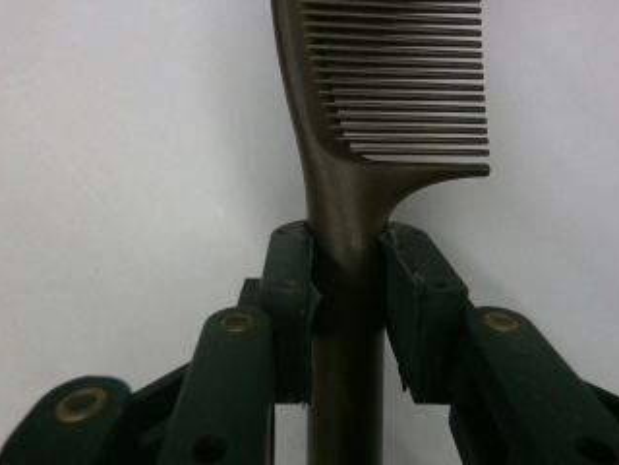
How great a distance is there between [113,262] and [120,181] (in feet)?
0.094

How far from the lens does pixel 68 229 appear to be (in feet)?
0.480

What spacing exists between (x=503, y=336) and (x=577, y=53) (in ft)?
0.413

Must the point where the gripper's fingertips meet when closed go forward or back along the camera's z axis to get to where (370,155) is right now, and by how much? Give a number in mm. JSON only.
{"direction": "back", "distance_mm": 28}

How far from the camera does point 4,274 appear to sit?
0.478 ft

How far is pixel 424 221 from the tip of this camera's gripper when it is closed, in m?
0.042

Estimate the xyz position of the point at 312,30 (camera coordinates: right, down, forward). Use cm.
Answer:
(0.1, -3.9, 8.2)

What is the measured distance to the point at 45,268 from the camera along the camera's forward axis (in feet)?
0.476

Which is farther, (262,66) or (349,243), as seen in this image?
(262,66)

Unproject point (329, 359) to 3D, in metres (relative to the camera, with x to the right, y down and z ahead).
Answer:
(0.004, 0.027, 0.088)

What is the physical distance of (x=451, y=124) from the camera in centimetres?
8.6

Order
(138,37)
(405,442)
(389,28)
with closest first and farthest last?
(389,28)
(405,442)
(138,37)

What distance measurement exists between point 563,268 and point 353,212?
3.66 inches

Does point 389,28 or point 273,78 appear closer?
point 389,28

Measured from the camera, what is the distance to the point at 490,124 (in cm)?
14.2

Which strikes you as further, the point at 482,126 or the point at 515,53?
the point at 515,53

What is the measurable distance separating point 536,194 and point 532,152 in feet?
0.048

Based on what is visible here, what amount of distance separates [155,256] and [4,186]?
0.062m

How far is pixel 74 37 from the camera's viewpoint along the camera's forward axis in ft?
0.505

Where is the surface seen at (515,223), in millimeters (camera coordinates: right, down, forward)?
(68, -3, 139)

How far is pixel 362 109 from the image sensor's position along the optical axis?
0.276 feet

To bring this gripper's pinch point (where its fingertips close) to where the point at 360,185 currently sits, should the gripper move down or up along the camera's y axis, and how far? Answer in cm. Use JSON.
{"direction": "up", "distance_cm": 1.8}

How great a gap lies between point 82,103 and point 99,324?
7.9 cm

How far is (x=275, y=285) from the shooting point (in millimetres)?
73

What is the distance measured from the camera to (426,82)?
85 mm

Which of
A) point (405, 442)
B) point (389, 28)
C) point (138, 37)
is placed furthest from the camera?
point (138, 37)

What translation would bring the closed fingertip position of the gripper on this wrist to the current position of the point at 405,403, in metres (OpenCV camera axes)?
(0.020, 0.044, 0.016)
